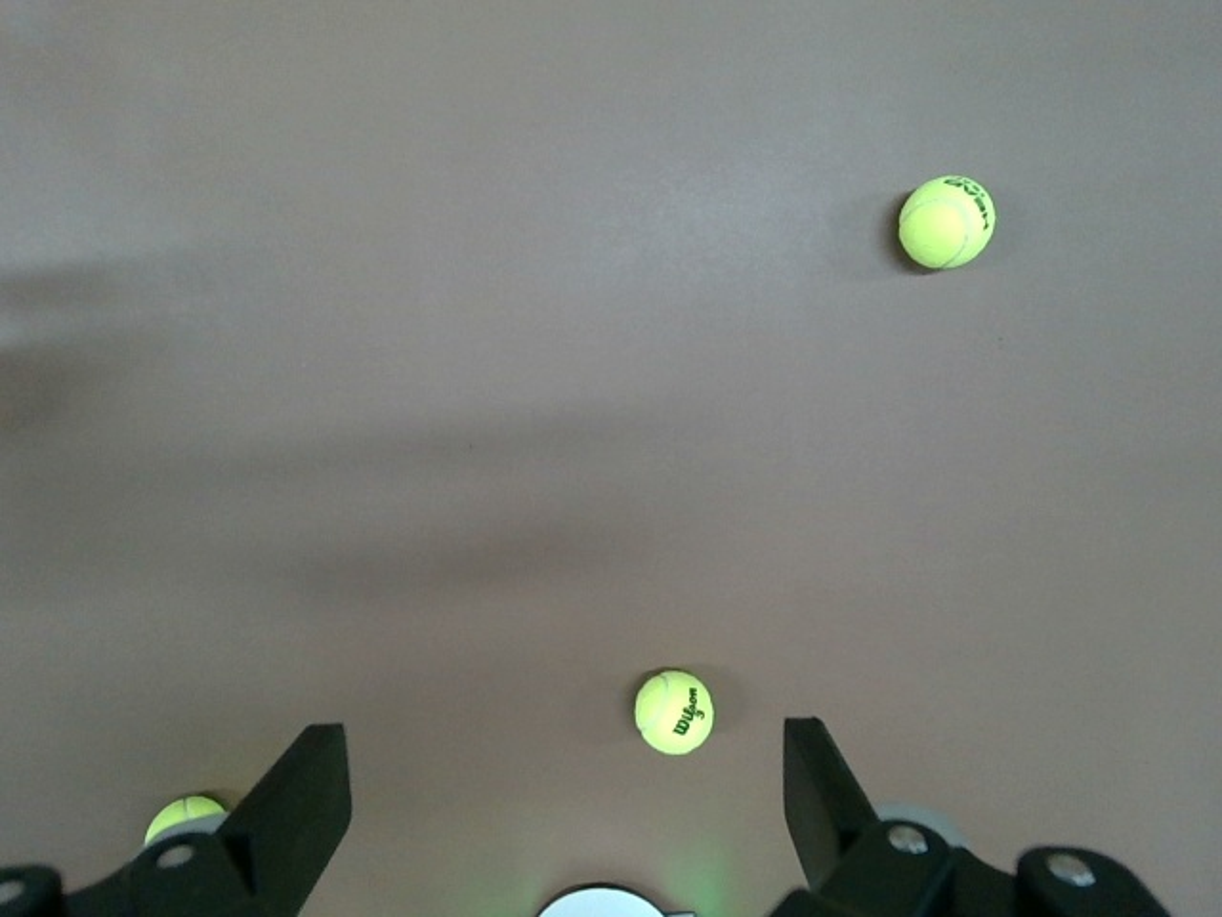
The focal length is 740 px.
The breadth of the tennis ball at (948, 218) is about 6.5 cm.
The image puts the tennis ball at (948, 218) at a depth of 53.5 cm.
